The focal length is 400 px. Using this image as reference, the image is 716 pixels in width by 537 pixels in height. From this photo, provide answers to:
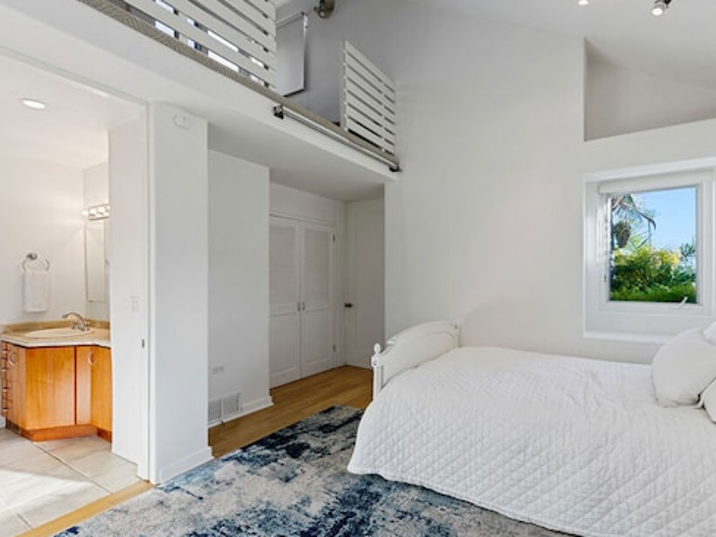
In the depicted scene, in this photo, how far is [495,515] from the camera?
1.96 metres

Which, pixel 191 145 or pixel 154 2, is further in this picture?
pixel 191 145

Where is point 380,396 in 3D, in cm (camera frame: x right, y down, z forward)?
(14, 76, 235)

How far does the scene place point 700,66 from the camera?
8.87ft

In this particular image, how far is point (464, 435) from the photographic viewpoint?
206 centimetres

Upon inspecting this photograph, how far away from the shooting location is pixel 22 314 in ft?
11.1

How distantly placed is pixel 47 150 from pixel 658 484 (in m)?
4.38

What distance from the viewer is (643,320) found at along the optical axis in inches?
123

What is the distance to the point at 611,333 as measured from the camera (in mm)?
3120

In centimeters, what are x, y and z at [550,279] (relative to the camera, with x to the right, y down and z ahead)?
(157, 9, 319)

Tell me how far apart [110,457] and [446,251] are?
303 centimetres

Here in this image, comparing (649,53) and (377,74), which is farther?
(377,74)

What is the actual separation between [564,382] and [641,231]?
171 cm

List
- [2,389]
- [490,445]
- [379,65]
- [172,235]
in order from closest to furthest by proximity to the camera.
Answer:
[490,445]
[172,235]
[2,389]
[379,65]

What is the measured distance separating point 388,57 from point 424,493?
395 centimetres

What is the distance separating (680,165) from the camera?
2800mm

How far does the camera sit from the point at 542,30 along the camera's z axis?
3.25 m

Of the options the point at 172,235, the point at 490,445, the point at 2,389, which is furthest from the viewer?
the point at 2,389

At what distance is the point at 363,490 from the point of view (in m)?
2.21

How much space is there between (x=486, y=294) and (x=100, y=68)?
305cm

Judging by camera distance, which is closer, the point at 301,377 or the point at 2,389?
the point at 2,389

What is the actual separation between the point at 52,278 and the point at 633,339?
15.6 feet

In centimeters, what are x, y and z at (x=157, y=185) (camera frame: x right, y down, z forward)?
(-115, -48, 237)
